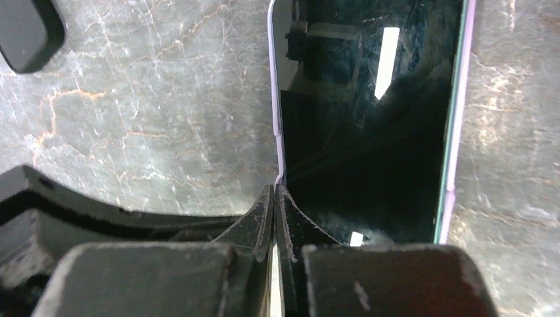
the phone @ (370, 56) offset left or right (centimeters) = right by 4
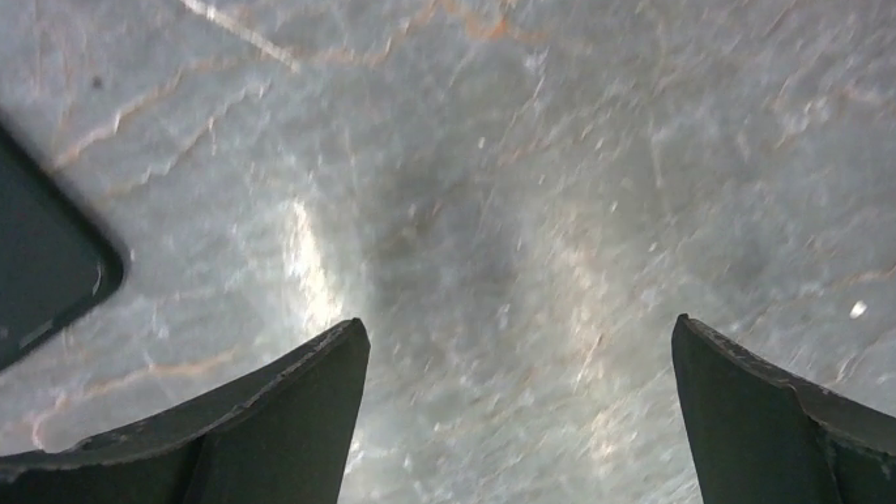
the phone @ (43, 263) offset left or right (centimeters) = left by 17
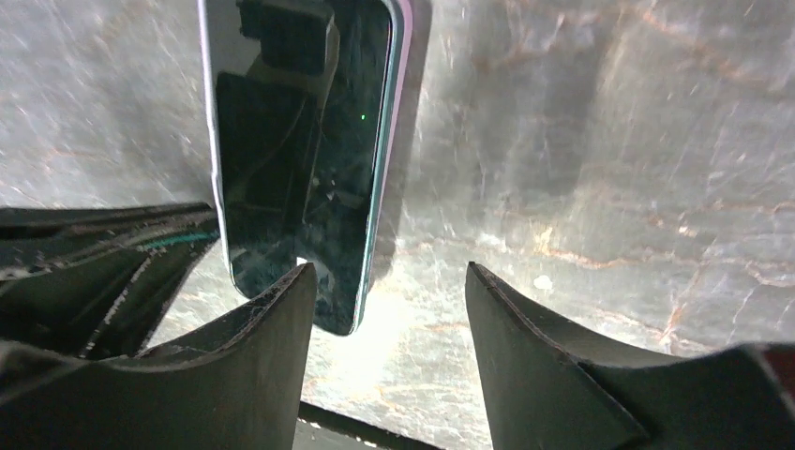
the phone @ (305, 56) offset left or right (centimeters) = left by 3
